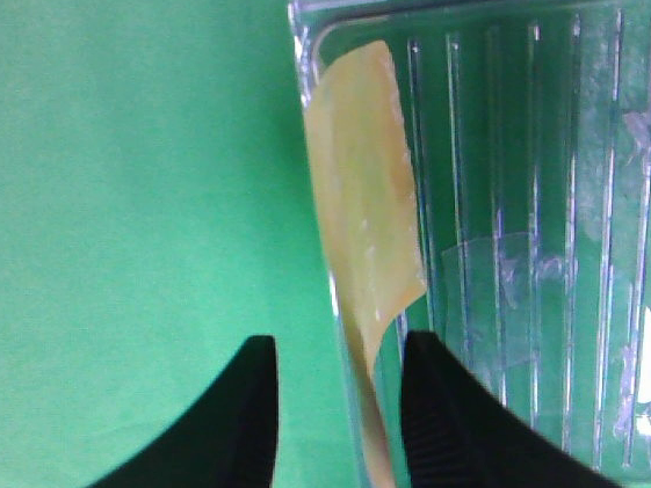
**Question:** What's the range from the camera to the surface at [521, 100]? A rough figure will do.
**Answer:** Roughly 17 cm.

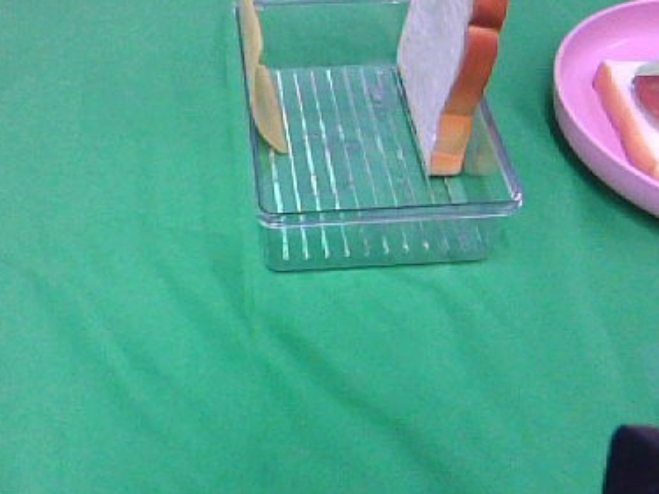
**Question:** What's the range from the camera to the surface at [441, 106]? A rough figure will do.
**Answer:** Roughly 48 cm.

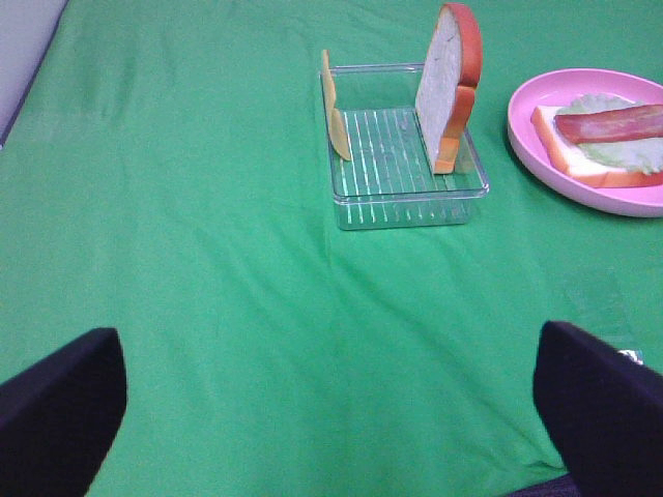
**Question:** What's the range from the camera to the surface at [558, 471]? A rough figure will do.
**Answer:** Roughly 34 cm.

